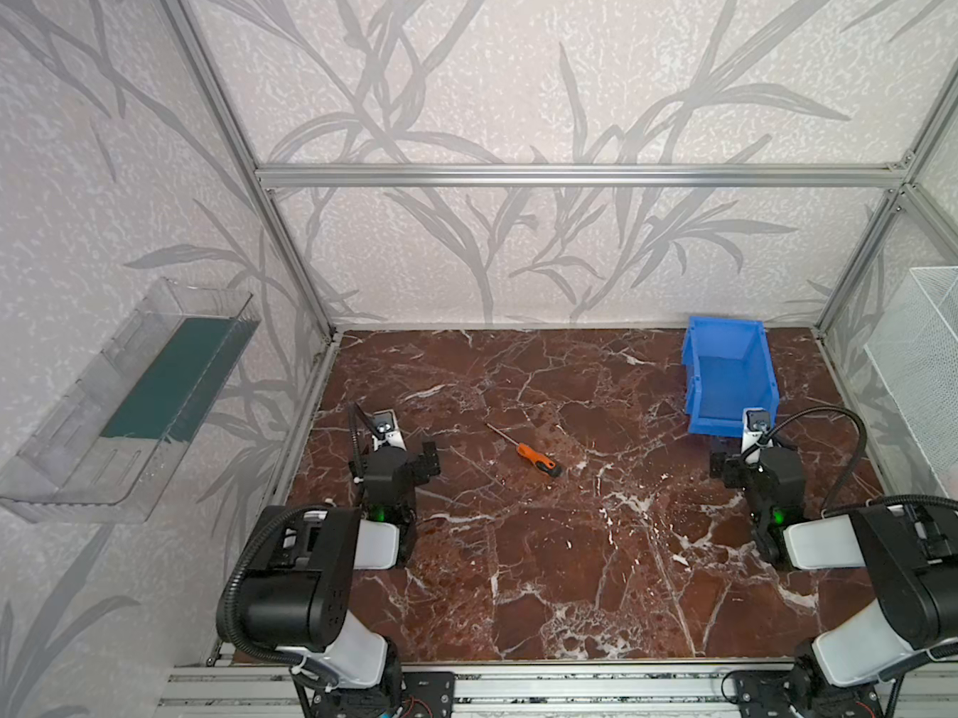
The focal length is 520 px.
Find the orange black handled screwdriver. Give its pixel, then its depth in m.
(540, 461), 0.981 m
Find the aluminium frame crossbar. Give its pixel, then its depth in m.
(887, 176), 0.960 m
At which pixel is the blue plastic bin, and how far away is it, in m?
(728, 371), 1.148 m
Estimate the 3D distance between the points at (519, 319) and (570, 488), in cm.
46.7
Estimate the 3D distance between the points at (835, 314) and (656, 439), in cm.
55.4
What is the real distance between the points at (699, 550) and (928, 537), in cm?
41.2
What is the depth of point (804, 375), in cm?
115.2
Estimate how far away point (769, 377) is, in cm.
100.5
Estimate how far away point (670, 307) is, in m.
1.251
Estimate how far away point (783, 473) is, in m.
0.721
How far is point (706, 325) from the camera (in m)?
1.110
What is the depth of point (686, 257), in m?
1.140
